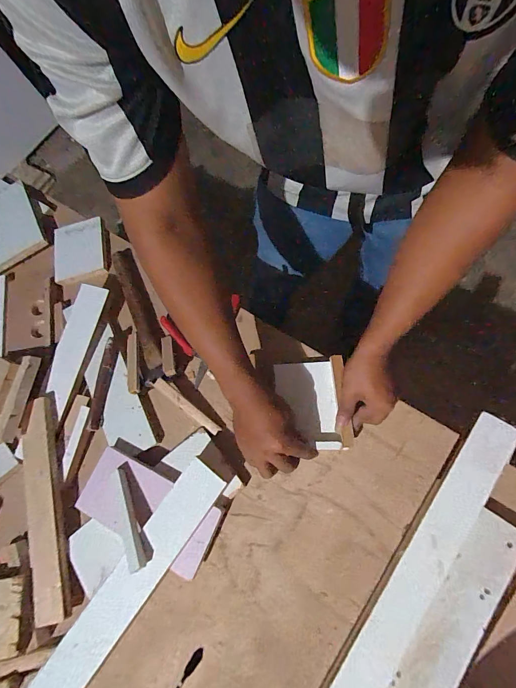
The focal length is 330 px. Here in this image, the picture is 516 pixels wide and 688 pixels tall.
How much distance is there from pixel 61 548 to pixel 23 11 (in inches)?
24.78

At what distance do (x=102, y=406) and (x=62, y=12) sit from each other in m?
0.51

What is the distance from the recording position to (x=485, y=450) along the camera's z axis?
45.7cm

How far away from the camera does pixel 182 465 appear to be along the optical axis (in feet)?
1.66

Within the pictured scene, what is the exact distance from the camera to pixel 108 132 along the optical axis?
0.937 feet

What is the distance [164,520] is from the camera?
47.9 centimetres

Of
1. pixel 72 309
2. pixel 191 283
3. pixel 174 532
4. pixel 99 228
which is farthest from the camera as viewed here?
pixel 99 228

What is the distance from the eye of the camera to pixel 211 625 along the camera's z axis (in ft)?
1.59

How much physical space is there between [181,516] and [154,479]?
70 mm

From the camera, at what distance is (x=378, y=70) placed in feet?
0.80

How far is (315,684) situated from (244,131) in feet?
2.20

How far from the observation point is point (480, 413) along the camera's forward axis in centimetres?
47.5

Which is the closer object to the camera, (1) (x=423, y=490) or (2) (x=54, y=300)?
(1) (x=423, y=490)

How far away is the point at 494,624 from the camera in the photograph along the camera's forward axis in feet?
1.36

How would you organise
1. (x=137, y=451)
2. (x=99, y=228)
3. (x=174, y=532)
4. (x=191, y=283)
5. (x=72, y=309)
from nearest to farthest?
(x=191, y=283), (x=174, y=532), (x=137, y=451), (x=72, y=309), (x=99, y=228)

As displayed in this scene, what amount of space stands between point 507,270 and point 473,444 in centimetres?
24.3

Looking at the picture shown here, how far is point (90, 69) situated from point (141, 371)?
43.4 centimetres

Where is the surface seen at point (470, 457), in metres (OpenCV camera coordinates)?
(0.293, 0.157, 0.458)

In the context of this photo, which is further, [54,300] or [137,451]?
[54,300]

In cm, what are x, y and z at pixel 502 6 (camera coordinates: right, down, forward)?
(15.2, -21.0, 20.5)

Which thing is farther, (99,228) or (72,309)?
(99,228)

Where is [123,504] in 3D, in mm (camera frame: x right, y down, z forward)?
(-203, 241, 500)

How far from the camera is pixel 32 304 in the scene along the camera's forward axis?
68.3 centimetres
